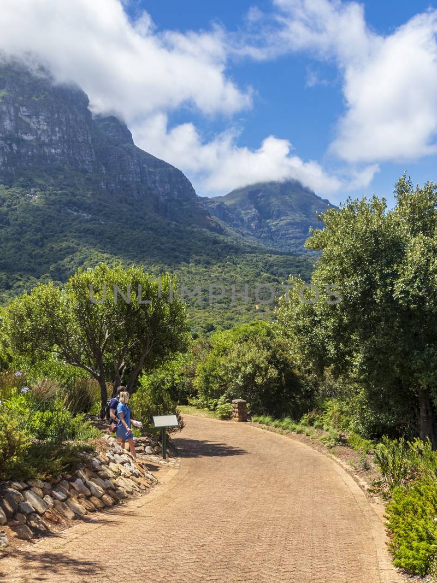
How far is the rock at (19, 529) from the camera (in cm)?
614.1
